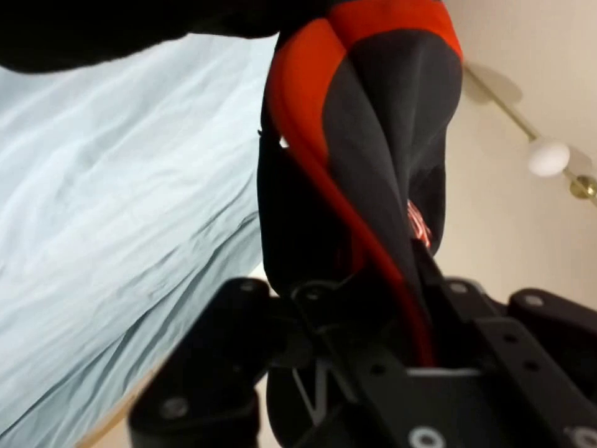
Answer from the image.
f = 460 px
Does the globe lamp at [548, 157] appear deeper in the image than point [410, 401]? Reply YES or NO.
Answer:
YES
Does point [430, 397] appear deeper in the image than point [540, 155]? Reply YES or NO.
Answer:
NO
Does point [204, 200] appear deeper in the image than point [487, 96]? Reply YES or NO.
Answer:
NO
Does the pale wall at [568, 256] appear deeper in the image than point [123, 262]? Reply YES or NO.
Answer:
YES
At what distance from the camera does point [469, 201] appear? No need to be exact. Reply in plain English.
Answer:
Looks like 6 feet.
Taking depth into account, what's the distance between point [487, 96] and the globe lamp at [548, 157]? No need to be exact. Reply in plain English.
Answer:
Close to 1 foot.
